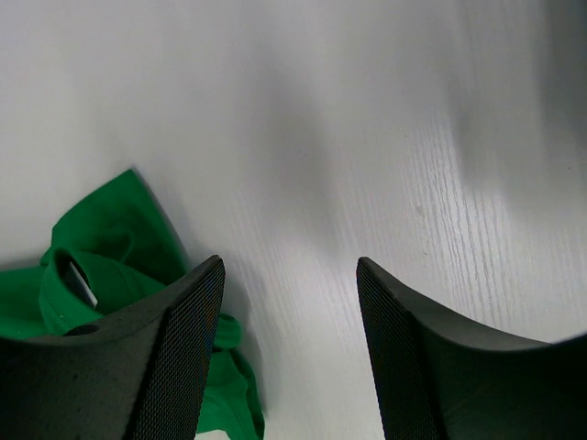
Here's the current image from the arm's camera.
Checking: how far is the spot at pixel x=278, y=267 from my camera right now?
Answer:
24.2 centimeters
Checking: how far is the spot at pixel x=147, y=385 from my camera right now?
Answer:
7.2 centimeters
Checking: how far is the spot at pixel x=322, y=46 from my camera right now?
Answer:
20.7 centimeters
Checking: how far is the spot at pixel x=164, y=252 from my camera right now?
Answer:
24.6 centimeters
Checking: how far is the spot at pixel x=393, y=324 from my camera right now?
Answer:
9.4 centimeters
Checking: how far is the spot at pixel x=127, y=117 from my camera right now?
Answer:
23.4 centimeters
